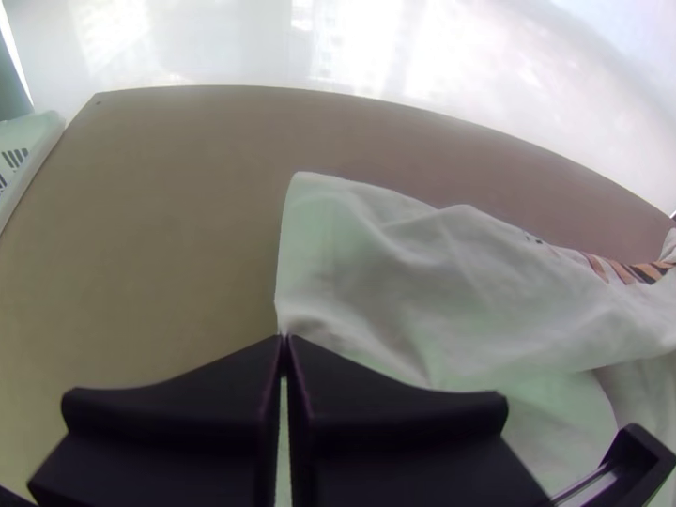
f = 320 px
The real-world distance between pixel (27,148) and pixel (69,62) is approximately 324 millimetres.
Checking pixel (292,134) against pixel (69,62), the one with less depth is pixel (292,134).
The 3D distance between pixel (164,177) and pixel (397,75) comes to 458 millimetres.
